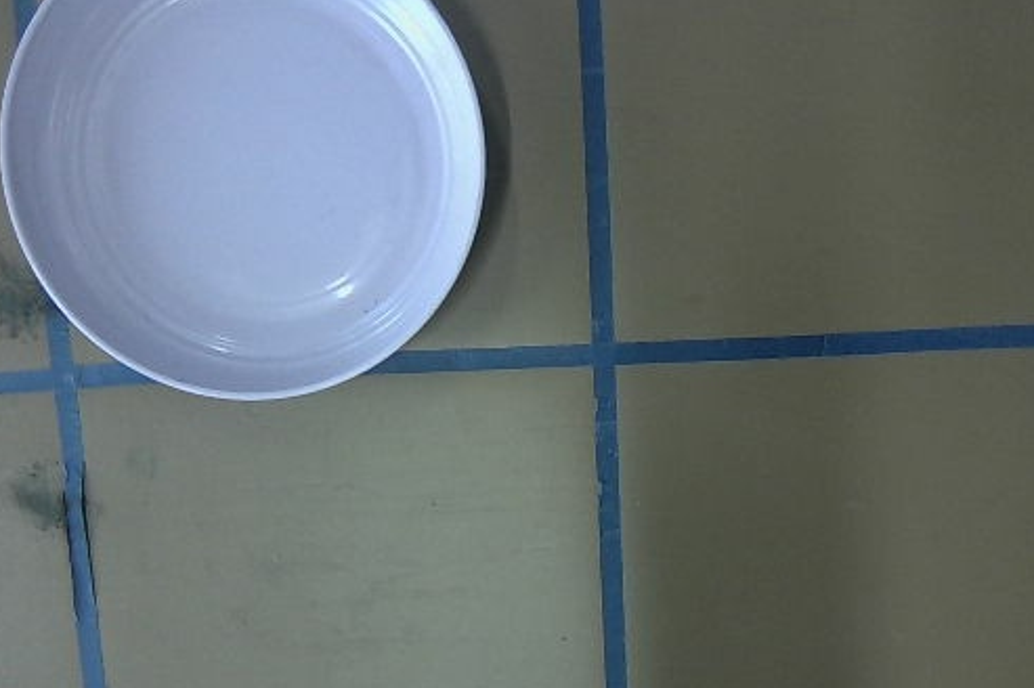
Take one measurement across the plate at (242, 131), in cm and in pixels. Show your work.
True size ≈ 19.6 cm
Edge pixels: (1, 151), (483, 151)
Size in pixels = 483 - 1 = 482 px
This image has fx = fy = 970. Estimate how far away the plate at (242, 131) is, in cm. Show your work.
Depth = focal length * true size / size in pixels = 970 * 19.6 / 482 = 39.4 cm
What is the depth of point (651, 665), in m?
0.443
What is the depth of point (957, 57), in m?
0.411
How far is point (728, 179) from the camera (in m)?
0.417
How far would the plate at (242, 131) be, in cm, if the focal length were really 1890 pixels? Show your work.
Depth = focal length * true size / size in pixels = 1890 * 19.6 / 482 = 76.9 cm
